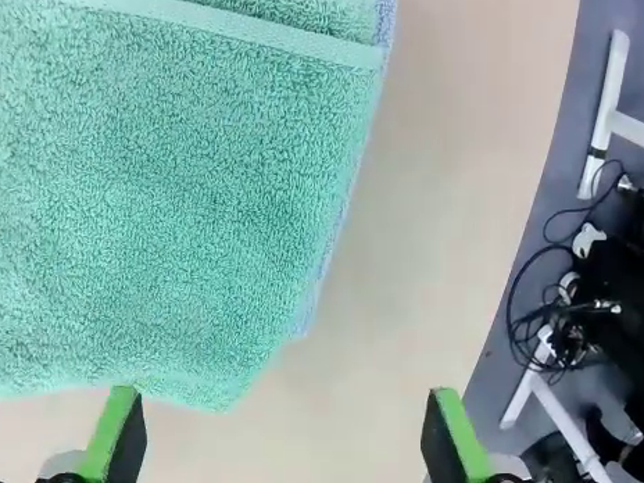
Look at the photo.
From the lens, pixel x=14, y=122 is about 15.9cm away.
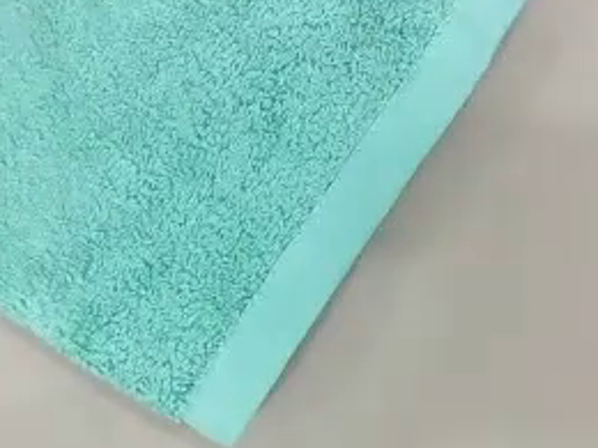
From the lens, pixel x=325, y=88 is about 24.1cm away.
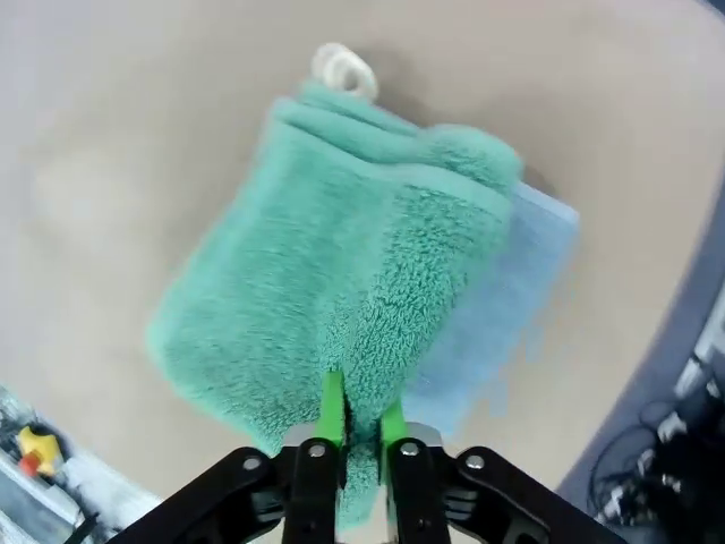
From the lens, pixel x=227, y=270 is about 21.2cm away.
